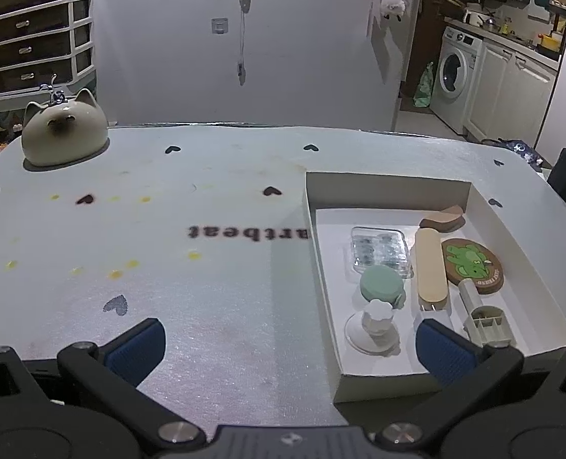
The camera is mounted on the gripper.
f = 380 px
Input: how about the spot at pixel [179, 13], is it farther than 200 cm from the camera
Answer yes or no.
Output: no
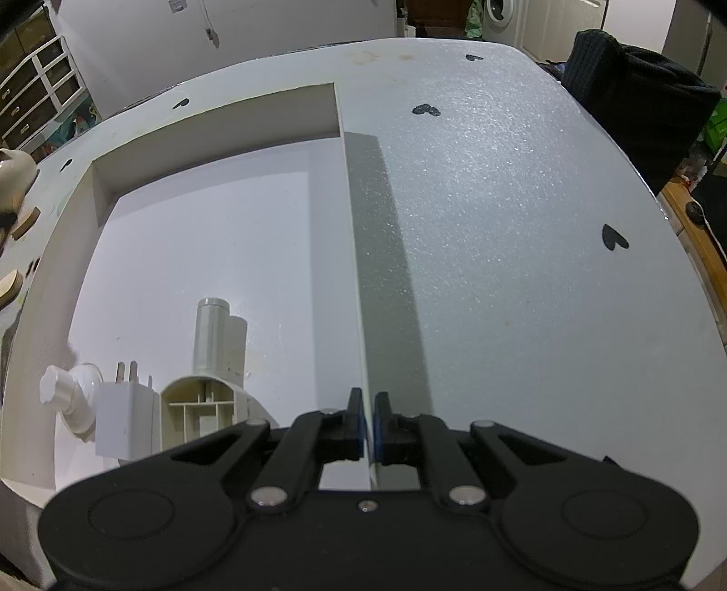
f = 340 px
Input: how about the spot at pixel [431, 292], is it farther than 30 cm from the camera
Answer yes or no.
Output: no
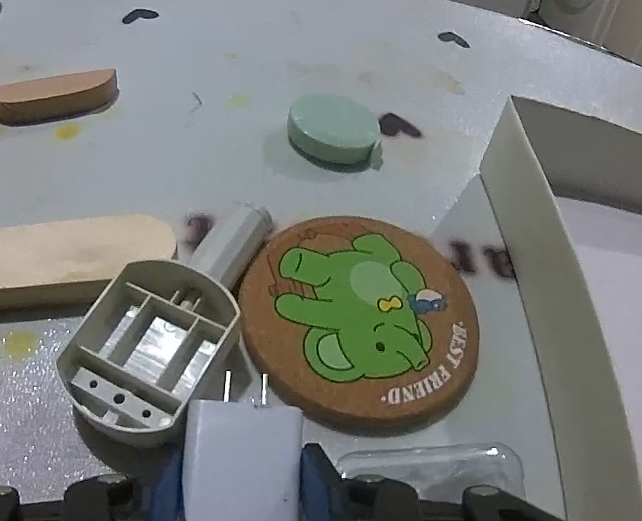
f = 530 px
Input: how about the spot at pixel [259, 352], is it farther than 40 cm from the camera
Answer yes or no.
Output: no
